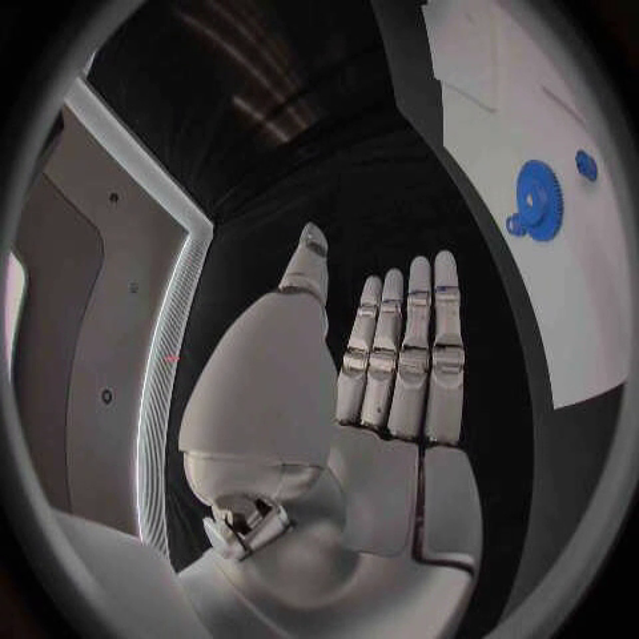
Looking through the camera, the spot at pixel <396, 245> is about 0.704m away.
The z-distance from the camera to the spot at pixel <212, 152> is 1.039m.
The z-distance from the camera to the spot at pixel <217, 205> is 1.457m.
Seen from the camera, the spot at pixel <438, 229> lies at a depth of 0.631m.
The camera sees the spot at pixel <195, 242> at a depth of 1.420m.
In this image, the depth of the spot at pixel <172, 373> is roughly 1.237m.
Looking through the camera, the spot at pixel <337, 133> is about 0.981m away.
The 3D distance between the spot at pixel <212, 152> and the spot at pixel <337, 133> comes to 0.979m.
